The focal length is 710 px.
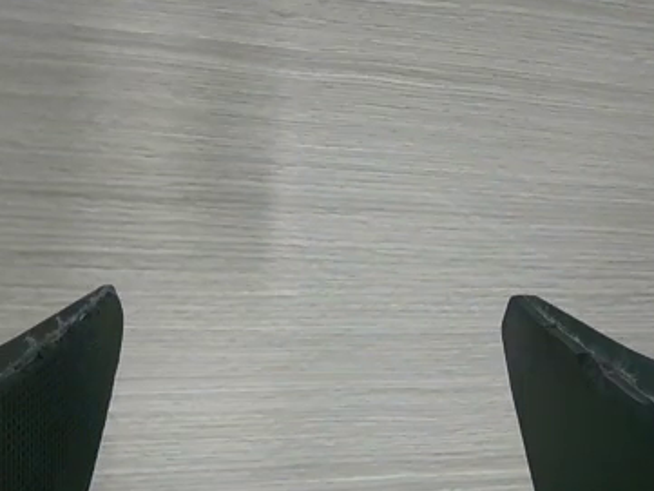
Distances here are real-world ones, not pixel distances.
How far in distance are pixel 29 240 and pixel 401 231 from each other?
0.544 feet

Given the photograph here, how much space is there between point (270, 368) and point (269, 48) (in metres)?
0.147

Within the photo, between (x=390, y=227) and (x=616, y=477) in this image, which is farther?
(x=390, y=227)

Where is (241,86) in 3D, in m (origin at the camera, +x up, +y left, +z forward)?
(0.070, 0.038, 0.311)

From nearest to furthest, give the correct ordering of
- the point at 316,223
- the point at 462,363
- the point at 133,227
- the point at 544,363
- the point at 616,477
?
the point at 616,477 < the point at 544,363 < the point at 133,227 < the point at 316,223 < the point at 462,363

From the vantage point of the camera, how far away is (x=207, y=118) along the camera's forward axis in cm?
31.0

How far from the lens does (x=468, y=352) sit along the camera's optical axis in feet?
1.184

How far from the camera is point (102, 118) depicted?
11.76 inches

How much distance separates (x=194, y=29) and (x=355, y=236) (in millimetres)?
118

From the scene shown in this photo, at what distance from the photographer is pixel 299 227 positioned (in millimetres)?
328

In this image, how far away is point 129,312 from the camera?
1.032 feet

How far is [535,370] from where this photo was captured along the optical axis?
130 mm

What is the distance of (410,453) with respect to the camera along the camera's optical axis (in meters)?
0.361

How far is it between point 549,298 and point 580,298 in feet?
0.060

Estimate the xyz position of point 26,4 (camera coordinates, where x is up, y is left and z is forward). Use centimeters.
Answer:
(9.8, 12.2, 28.4)

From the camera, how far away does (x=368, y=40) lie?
0.323 meters

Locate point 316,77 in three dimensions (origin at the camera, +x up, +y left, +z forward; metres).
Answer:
(0.076, 0.005, 0.319)

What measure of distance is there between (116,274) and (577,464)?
0.239 metres

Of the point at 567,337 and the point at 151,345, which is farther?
the point at 151,345

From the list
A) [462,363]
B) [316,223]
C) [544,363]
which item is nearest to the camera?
[544,363]

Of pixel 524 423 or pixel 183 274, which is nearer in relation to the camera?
pixel 524 423

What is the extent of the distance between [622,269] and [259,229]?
19.6 centimetres

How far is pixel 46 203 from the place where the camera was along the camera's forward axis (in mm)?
298
